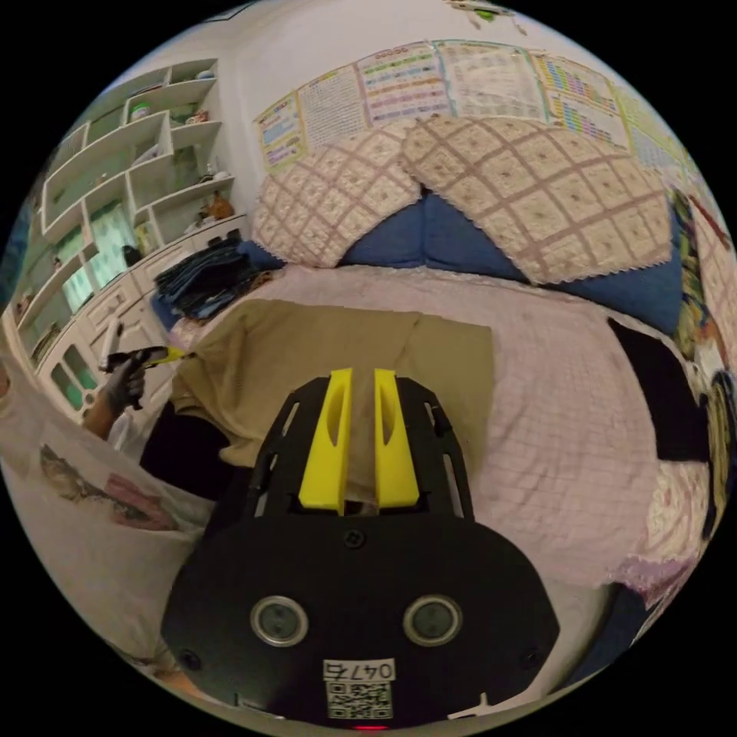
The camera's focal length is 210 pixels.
Q1. Quick one: depth of the point at (285, 305)? In cm, please.
A1. 47.3

Q2. In this image, which is closer: the point at (458, 273) or the point at (241, 408)?
A2. point at (241, 408)

Q3. What's the z-distance of the point at (491, 436) from the camera? In cm, please.
A3. 23.8

Q4. Of the two, the point at (438, 271) and the point at (300, 546), which is closest to the camera?
A4. point at (300, 546)

